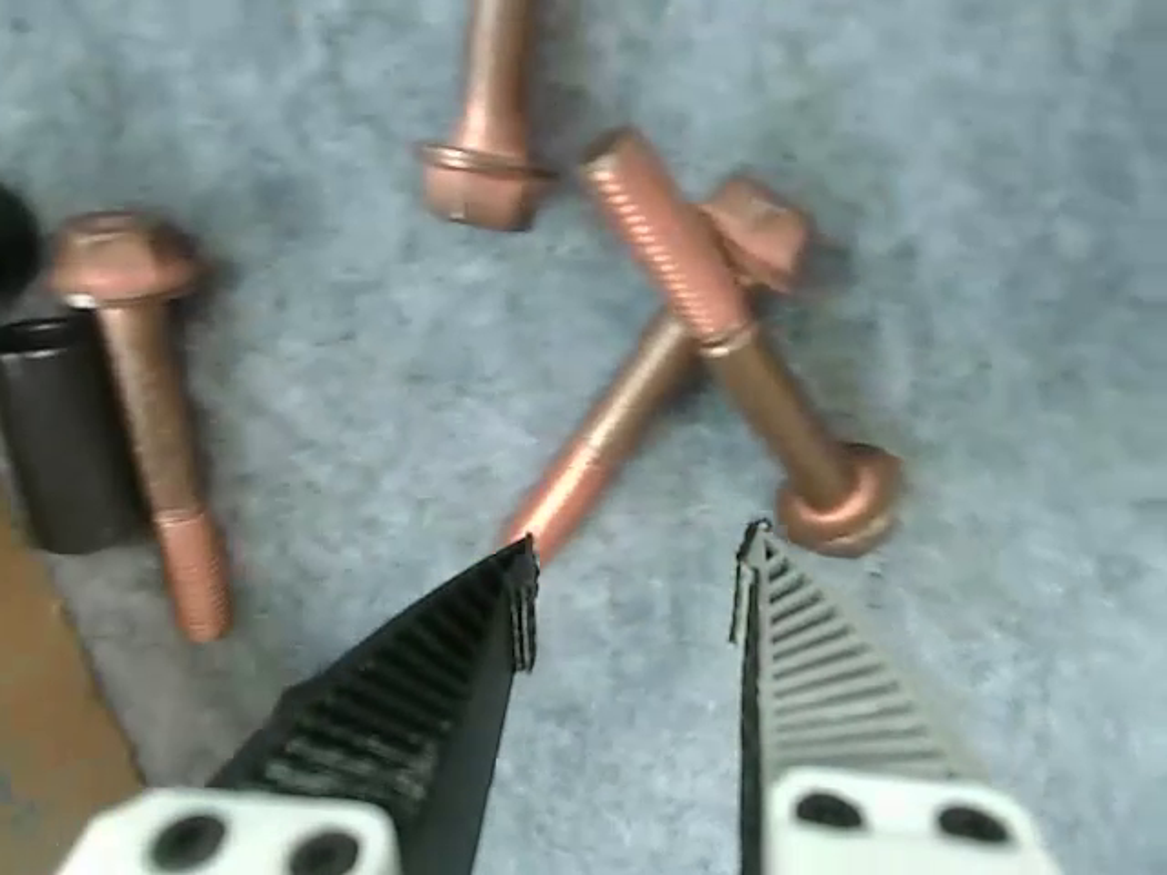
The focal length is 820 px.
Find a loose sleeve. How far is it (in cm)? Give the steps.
Location: (66, 431)
Edge pixels: (32, 319), (96, 551)
Span in pixels = sqrt((96 - 32)^2 + (551 - 319)^2) = 241 px
Physical span ≈ 3.9 cm
Distance = focal length * physical span / span in pixels = 820 * 3.9 / 241 = 13.3 cm
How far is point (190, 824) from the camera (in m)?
0.07
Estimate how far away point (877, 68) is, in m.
0.12
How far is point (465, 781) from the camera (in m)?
0.10
